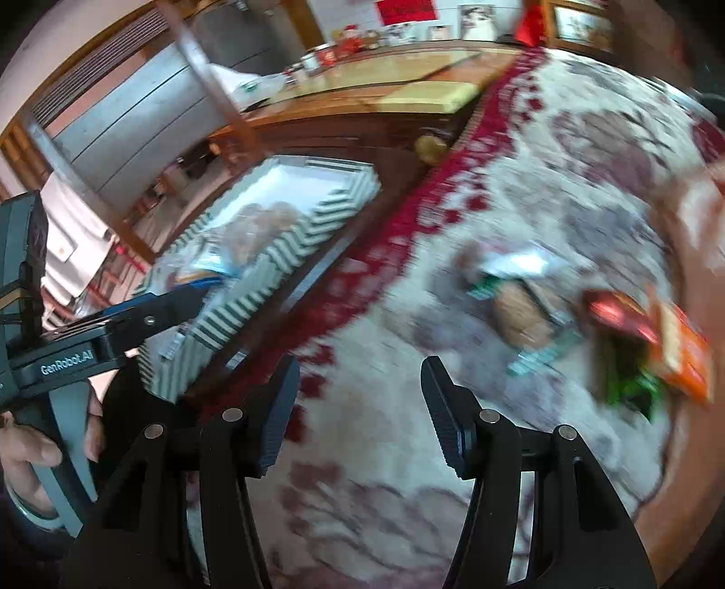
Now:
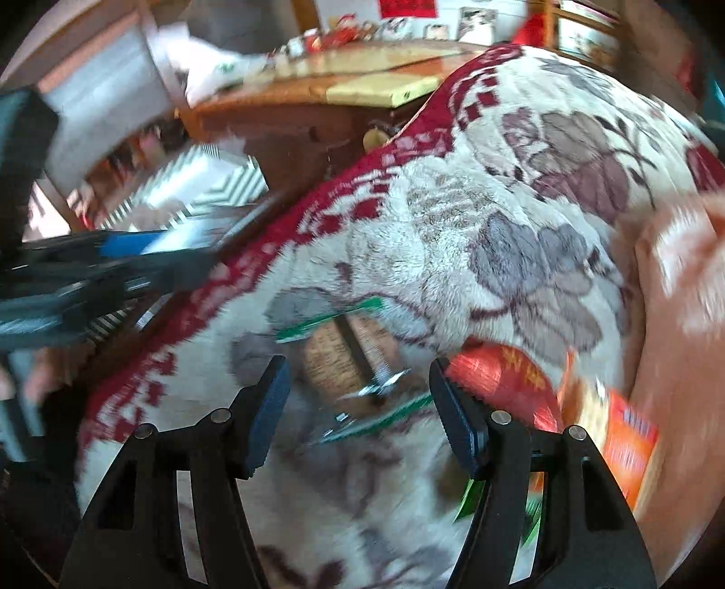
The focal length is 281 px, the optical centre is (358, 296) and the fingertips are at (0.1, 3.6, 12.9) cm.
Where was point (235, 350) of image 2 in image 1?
[417, 322]
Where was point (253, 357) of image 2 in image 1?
[436, 326]
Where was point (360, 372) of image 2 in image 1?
[539, 314]
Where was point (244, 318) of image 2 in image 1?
[408, 297]
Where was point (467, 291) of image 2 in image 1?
[572, 257]
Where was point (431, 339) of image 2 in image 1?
[560, 292]
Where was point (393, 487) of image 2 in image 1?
[570, 395]
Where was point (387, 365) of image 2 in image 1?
[554, 308]
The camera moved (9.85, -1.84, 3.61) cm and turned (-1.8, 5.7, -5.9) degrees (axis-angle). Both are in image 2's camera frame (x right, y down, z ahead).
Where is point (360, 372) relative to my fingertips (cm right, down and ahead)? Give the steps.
Same point in image 1: (539, 314)
Lens distortion: too large to triangulate
Depth by eye ≈ 12.8 cm
Right of the camera = (x - centre x) · depth / focal length = (360 - 358) · 12.8 / 281 = 0.1 cm
Down from the camera = (y - centre y) · depth / focal length = (372 - 296) · 12.8 / 281 = 3.5 cm
Offset = (right, down, depth) - fingertips = (0.1, 3.5, 12.8) - (0.1, 3.6, 12.9) = (0.0, -0.1, -0.1) cm
Between the fingers? yes
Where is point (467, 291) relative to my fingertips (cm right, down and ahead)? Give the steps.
Same point in image 1: (572, 257)
Lens distortion: too large to triangulate
Depth by eye ≈ 17.2 cm
Right of the camera ≈ 7.1 cm
Down from the camera ≈ -0.4 cm
Offset = (right, down, depth) - fingertips = (7.1, -0.4, 17.2) - (0.1, 3.6, 12.9) = (7.0, -4.0, 4.3) cm
Between the fingers? no
